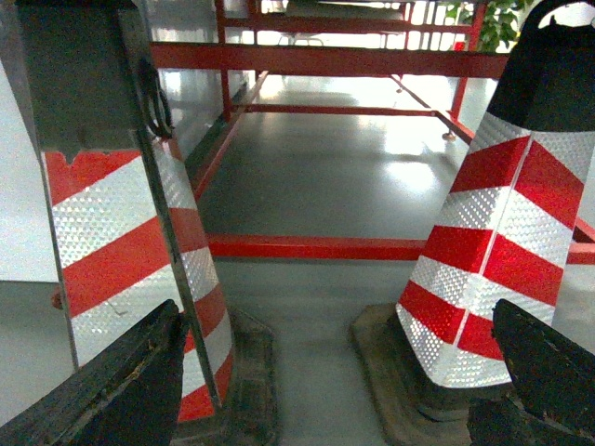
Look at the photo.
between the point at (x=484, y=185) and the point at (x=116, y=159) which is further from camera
the point at (x=484, y=185)
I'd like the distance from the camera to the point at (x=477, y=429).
approximately 4.0 in
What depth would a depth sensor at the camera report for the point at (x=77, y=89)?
approximately 13.7 in
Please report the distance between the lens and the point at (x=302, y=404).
approximately 26.7 in
